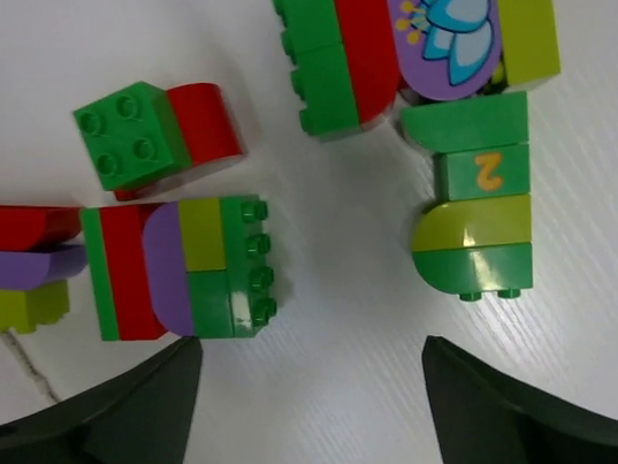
If the image is read out row by row starting from the top, is the yellow-green brick @ (532, 60) reached before the green brick @ (130, 131)?
yes
Would it be wrong to say the gripper is to the right of the green brick @ (130, 131) in the wrist camera image?
no
Viewed upside down, would the yellow-green brick @ (532, 60) look lower in the photo than the green brick @ (130, 131)?
yes
If you stood in front of the camera facing into its lens, which hand would be on the side of the yellow-green brick @ (532, 60): right or left?
left
In a left-to-right mirrored copy of this picture, which half holds the green brick @ (130, 131): left or right?
right
If the robot shifts sideways to the camera's right, does it go toward or away from the yellow-green brick @ (532, 60)?
toward
